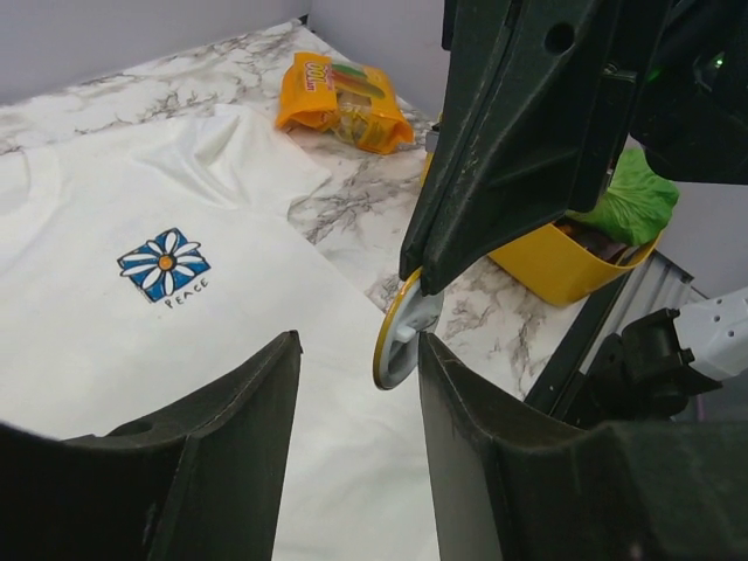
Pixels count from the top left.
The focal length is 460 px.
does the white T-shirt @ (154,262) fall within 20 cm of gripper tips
nope
